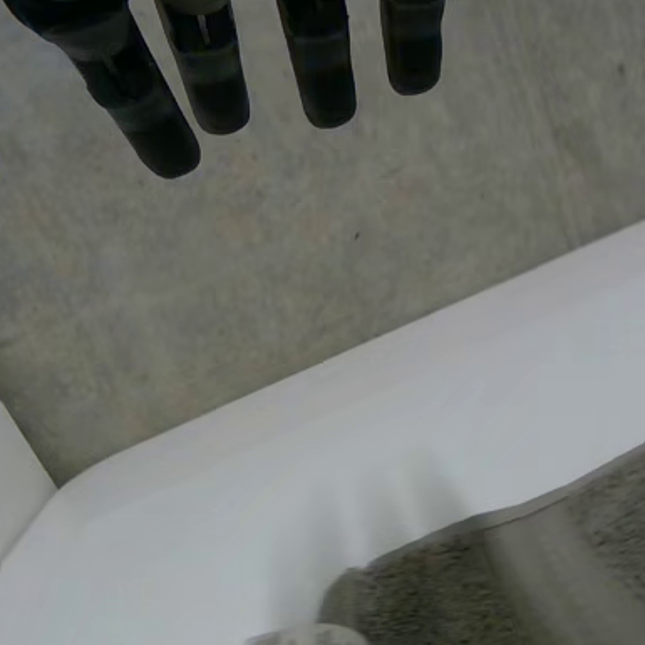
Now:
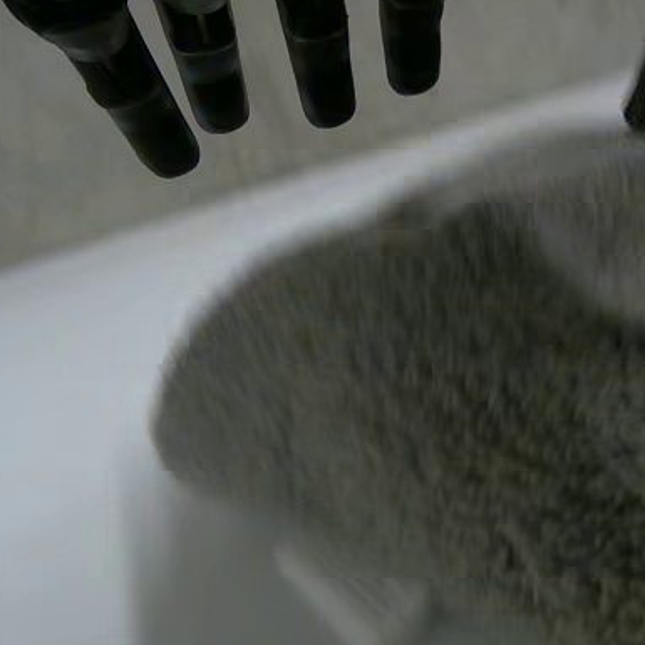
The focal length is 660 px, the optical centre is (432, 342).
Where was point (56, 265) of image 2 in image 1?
[416, 334]
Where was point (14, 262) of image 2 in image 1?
[377, 333]
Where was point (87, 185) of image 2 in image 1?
[436, 259]
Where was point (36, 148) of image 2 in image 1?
[396, 231]
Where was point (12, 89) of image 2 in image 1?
[380, 182]
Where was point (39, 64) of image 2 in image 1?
[401, 158]
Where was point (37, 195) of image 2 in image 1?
[396, 272]
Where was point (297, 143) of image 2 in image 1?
[617, 200]
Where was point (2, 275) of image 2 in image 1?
[372, 345]
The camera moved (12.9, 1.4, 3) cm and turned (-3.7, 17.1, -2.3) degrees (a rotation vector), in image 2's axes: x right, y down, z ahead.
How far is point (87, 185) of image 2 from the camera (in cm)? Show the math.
Same point in image 1: (436, 259)
Lens distortion: small
Without the rotation = (436, 259) rotated by (3.7, -17.1, 2.3) degrees = (237, 206)
Disparity in x = 237 - 87 = 150 px
Pixels from centre = 237 - 432 = -195 px
Depth = (focal length * move right - pixels from centre * move ahead) / disparity = (660 * 12.9 - (-195) * 3) / 150 = (8514 - (-585)) / 150 = 9099 / 150 = 60.7 cm
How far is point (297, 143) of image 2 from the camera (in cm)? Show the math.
Same point in image 1: (617, 200)
Lens distortion: small
Without the rotation = (617, 200) rotated by (3.7, -17.1, 2.3) degrees = (423, 164)
Disparity in x = 423 - 297 = 126 px
Pixels from centre = 423 - 432 = -9 px
Depth = (focal length * move right - pixels from centre * move ahead) / disparity = (660 * 12.9 - (-9) * 3) / 126 = (8514 - (-27)) / 126 = 8541 / 126 = 67.8 cm
